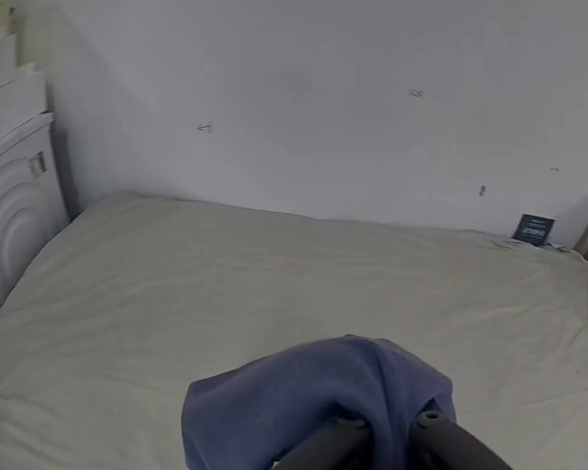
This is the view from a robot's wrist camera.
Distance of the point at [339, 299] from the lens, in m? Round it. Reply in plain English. Its depth is about 0.77 m.
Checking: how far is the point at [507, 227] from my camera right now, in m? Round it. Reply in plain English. 1.07 m or so.
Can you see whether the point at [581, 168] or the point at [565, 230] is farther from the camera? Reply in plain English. That's the point at [565, 230].
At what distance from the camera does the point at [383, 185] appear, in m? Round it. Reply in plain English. 1.05 m or so.
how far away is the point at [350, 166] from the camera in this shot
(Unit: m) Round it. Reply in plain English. The point at [350, 166] sits about 1.03 m away.
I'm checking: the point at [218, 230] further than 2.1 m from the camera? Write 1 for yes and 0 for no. 0
